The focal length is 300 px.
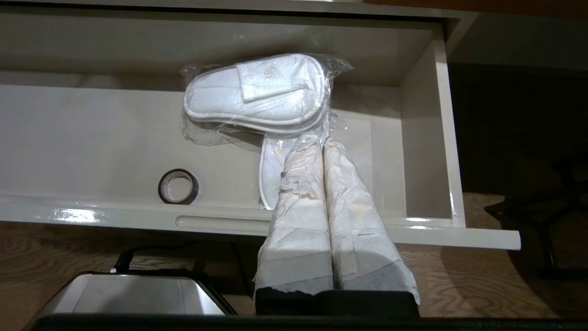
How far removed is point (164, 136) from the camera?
1.625 ft

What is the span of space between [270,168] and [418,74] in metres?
0.269

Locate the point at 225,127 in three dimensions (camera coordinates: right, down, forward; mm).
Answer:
(-114, -66, 492)

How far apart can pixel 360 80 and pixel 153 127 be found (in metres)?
0.370

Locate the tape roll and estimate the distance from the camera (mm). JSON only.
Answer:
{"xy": [178, 186], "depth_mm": 474}

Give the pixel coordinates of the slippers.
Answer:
[257,92]

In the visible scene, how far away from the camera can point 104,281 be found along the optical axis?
0.574 meters

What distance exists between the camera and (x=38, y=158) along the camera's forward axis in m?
0.490

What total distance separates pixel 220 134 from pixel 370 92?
0.274 metres

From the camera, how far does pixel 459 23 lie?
393 millimetres

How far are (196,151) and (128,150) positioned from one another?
114mm

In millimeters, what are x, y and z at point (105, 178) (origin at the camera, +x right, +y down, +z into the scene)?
(-307, 18, 480)

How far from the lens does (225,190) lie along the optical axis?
0.473 metres

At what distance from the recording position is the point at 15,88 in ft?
1.723

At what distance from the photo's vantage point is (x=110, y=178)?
479 millimetres

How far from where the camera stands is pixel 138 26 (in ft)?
1.498
